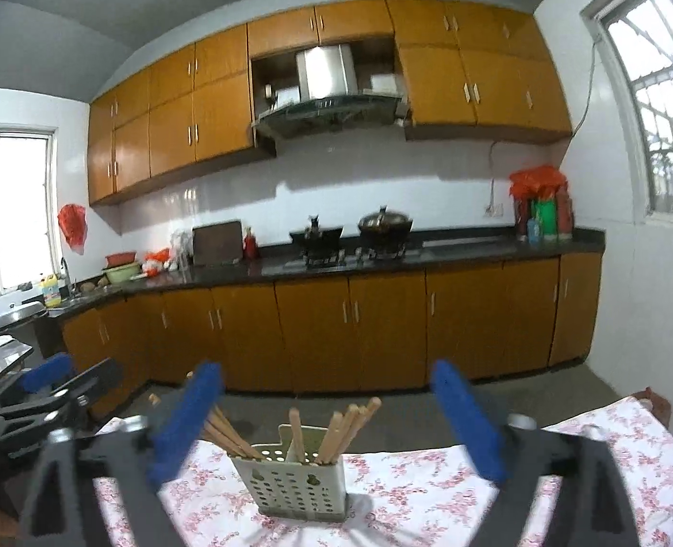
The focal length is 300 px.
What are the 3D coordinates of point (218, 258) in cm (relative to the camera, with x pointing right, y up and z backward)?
(-87.0, 11.7, -205.3)

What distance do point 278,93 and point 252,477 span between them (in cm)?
222.1

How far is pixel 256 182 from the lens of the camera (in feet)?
6.548

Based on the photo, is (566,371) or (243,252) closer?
(566,371)

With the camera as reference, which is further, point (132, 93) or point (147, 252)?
point (147, 252)

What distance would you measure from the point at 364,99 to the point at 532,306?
1.443 m

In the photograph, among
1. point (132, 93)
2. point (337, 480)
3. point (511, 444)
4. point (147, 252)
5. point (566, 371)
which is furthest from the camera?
point (147, 252)

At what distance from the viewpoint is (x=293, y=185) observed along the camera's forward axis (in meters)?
1.968

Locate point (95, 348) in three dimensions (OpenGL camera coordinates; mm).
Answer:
(-1500, -452, -1336)

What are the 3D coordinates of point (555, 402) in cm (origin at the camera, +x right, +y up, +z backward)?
(120.4, -68.1, -115.7)

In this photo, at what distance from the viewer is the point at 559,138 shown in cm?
144.0

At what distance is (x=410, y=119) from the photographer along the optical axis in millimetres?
1505

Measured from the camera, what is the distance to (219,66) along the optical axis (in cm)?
147.1

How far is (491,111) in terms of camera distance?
1.366m

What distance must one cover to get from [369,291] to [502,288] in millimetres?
709

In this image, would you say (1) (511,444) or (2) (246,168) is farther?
(2) (246,168)

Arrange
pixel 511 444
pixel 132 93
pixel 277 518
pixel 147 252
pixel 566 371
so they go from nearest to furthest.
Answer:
pixel 511 444 → pixel 277 518 → pixel 566 371 → pixel 132 93 → pixel 147 252

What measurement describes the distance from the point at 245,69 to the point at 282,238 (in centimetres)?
120.8

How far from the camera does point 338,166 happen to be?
191.0 centimetres

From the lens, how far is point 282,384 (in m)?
1.627

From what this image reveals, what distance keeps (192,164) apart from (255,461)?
1.869 metres

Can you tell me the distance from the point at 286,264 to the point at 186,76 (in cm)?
152.5

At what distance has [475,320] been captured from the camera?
4.648ft
